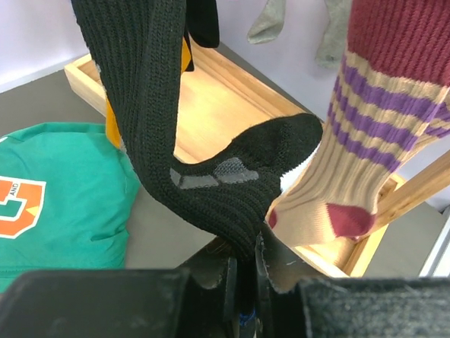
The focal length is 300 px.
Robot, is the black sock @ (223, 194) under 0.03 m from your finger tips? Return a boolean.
false
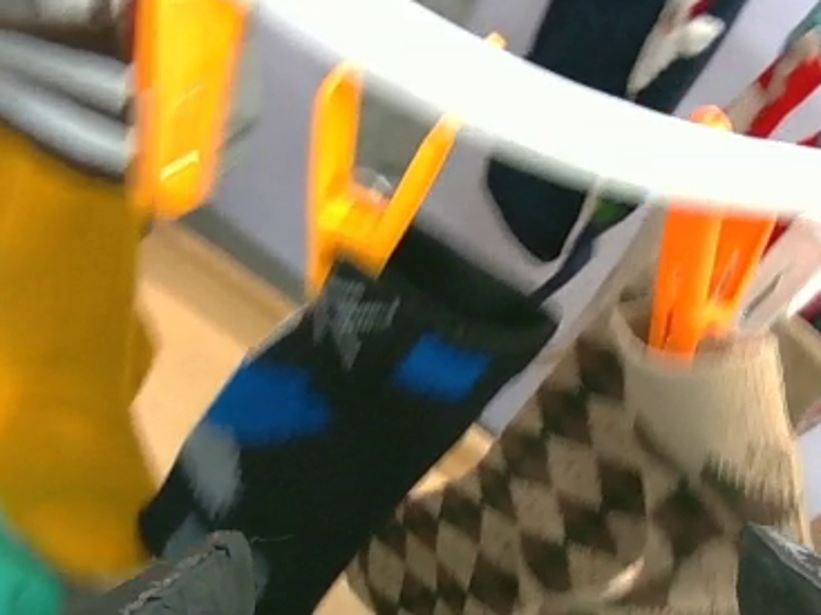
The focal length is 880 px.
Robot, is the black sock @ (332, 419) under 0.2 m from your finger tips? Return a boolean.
true
